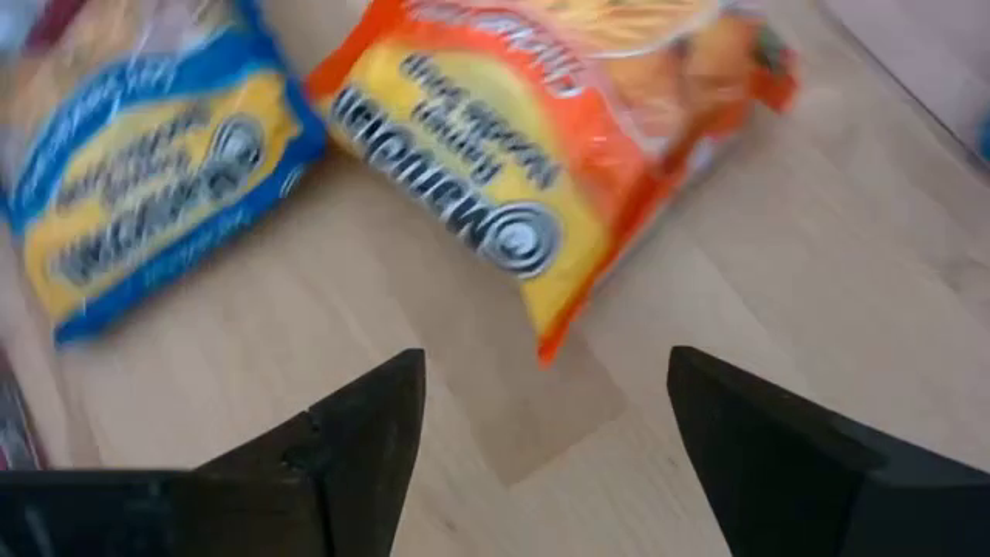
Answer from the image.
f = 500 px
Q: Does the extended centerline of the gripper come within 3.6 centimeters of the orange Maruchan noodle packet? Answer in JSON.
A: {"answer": false}
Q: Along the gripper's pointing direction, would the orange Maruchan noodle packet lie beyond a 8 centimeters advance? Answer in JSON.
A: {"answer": false}
